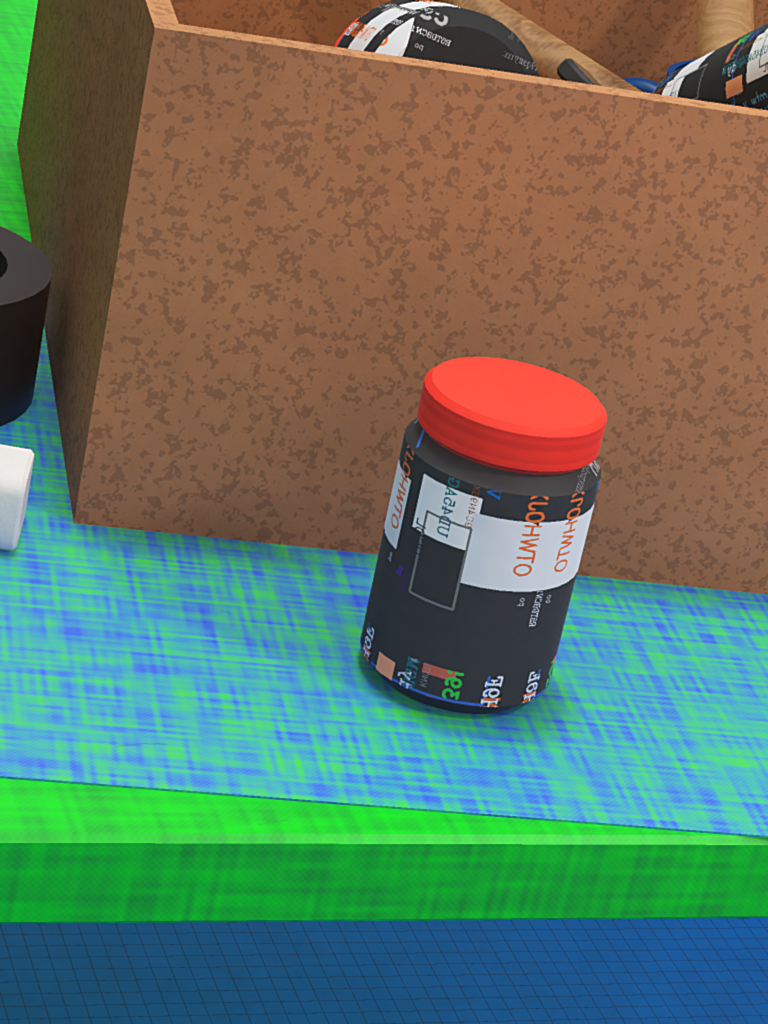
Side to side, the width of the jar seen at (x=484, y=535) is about 6.0 cm.
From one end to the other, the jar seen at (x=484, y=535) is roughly 10.9 cm.
